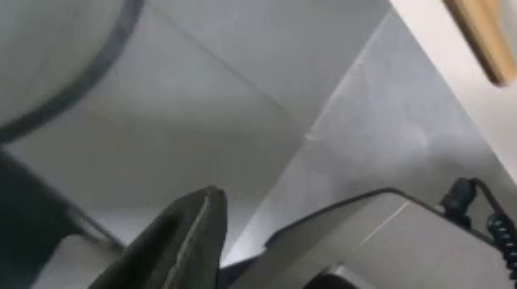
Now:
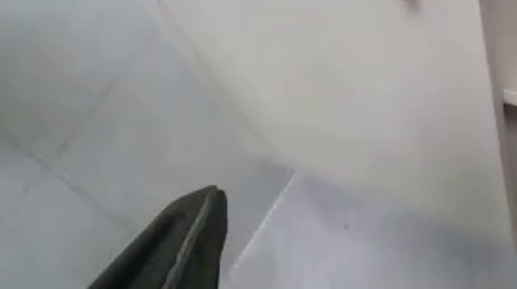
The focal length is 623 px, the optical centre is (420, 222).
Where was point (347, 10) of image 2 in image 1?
out of view
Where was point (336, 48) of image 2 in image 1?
out of view
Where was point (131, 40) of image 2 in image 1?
out of view
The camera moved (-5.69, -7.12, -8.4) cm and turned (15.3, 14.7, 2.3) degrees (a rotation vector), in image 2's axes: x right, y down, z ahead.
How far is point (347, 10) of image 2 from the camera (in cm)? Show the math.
Match in image 1: out of view, so can't triangulate
Depth ≈ 46.1 cm
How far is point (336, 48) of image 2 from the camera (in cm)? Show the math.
Match in image 1: out of view, so can't triangulate
Depth ≈ 51.4 cm
